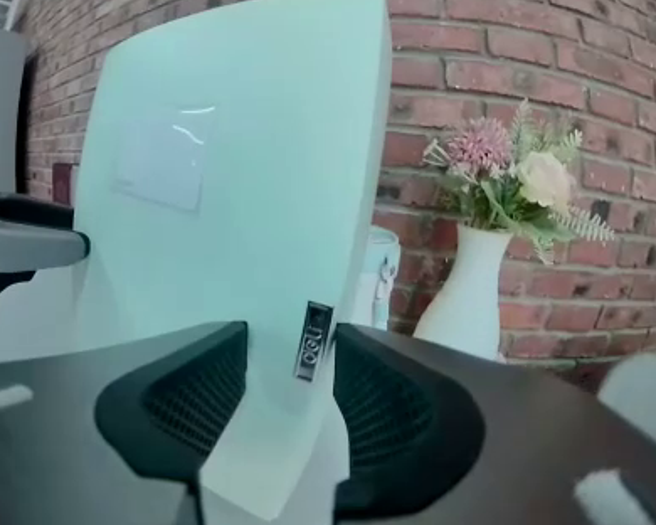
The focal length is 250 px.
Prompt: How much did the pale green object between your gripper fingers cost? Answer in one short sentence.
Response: I can't tell its price from the photo.

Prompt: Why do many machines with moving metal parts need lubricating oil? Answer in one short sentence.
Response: Oil reduces friction and wear between the moving parts.

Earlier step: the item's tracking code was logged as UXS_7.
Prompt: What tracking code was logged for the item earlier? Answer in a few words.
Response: The code was UXS_7.

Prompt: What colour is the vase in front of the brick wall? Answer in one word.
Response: White

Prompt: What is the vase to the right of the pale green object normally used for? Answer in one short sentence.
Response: It is normally used to hold and display flowers.

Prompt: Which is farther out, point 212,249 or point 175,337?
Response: Point 212,249 sits farther back.

